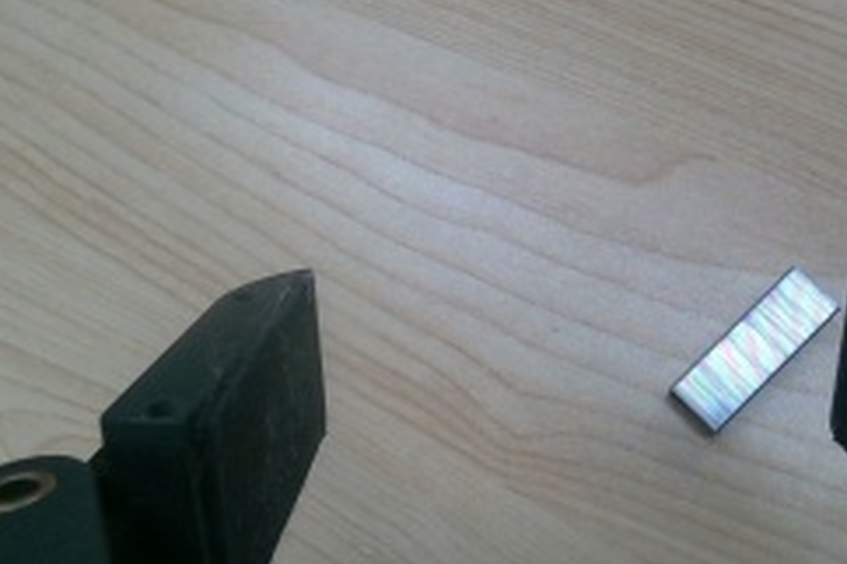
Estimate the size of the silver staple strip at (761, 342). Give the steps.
Actual size ≈ 3.5 cm
Edge pixels: (694, 410), (815, 288)
Apparent size = √((815 − 694)² + (410 − 288)²) = 172 px
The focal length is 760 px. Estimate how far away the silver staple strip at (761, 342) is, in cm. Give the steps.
Distance = focal length × actual size / apparent size = 760 × 3.5 / 172 = 15.5 cm
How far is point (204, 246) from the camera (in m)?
0.18
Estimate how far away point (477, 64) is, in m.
0.19
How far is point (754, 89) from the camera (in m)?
0.17
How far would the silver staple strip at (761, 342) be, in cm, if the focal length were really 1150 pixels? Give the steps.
Distance = focal length × actual size / apparent size = 1150 × 3.5 / 172 = 23.4 cm
